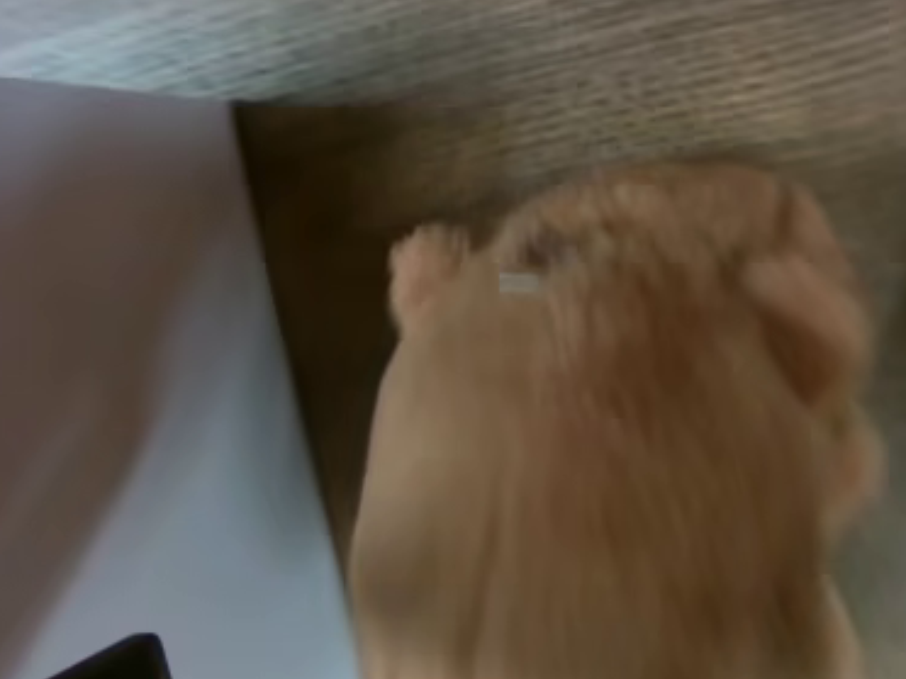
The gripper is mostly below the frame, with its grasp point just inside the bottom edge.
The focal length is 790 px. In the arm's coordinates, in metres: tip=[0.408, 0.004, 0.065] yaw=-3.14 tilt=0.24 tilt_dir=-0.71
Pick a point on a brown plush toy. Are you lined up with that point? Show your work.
Brown plush toy: at (622, 466)
Going straight down, the gripper lands at: (574, 658)
Error right in the picture ≈ 0.003 m
Error up in the picture ≈ 0.021 m
Picture right, in the arm's axes = (cos(yaw), sin(yaw)) = (cos(-3.14), sin(-3.14)) = (-1.000, -0.002)
Picture up, in the arm's axes = (-sin(yaw), cos(yaw)) = (0.002, -1.000)
Move = error right × picture right + error up × picture up = 0.003 × (-1.000, -0.002) + 0.021 × (0.002, -1.000) = (-0.003, -0.021) m
Target = tip + move = (0.408, 0.004) + (-0.003, -0.021) = (0.405, -0.017) m
Length of the move = √((-0.003)² + (-0.021)²) = 0.021 m
Lined up (within 0.02 m)? 0.021 ≥ 0.02, so no
